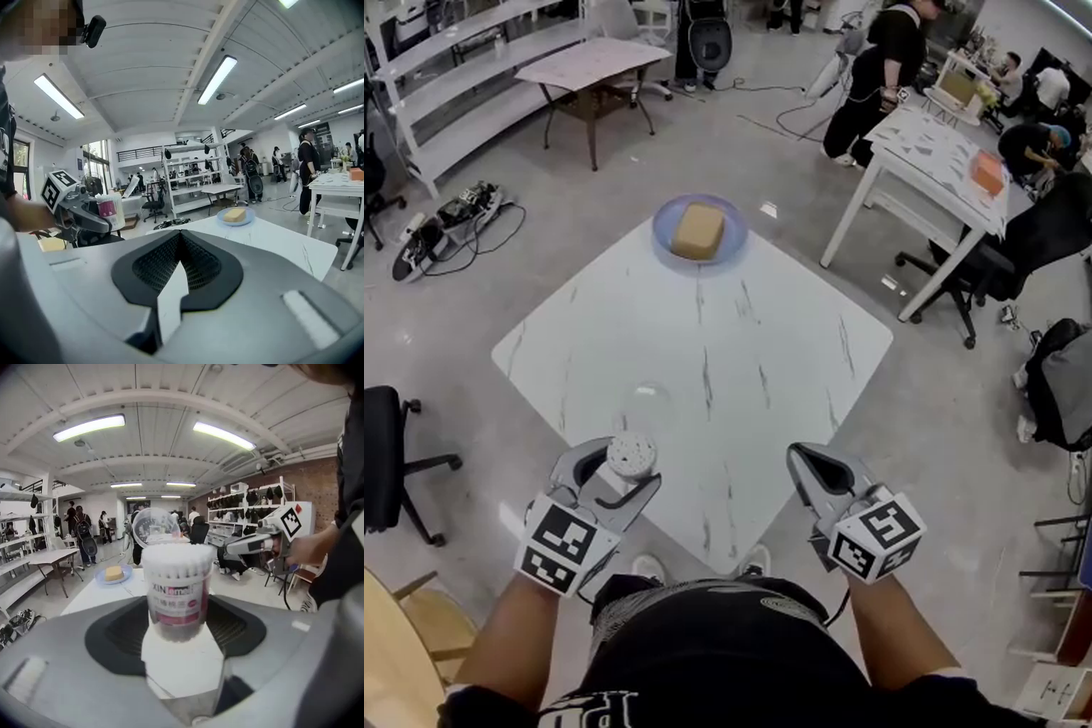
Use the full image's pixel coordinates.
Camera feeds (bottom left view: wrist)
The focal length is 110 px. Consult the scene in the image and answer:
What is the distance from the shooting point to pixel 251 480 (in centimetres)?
266.7

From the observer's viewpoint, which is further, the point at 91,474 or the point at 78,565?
the point at 91,474

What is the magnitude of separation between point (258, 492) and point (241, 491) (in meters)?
0.49

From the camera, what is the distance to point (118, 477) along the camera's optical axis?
351.6cm

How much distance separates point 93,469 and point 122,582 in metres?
4.13

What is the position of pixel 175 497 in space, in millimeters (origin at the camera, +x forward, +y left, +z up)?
(5175, 321, 2495)

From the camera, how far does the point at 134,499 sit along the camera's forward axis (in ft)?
16.63

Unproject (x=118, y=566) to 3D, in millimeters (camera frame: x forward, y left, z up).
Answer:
(632, 414, -141)

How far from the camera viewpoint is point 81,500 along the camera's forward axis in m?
3.88

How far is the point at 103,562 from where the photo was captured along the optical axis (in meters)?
2.52

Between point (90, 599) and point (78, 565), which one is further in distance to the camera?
point (78, 565)

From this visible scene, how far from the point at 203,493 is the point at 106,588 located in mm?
5799

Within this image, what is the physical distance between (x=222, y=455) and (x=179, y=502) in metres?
3.23

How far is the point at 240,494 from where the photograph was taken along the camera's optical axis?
8.720 ft

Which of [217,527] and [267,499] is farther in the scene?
[217,527]

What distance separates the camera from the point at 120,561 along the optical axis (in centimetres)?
266.3

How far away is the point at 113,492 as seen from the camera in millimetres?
4461

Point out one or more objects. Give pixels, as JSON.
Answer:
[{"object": "container", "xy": [177, 587]}]
